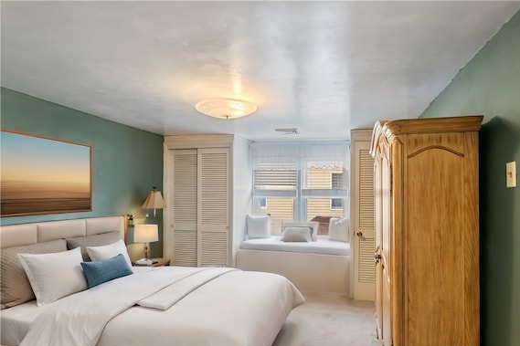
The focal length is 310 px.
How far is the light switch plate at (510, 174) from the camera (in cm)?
147.2
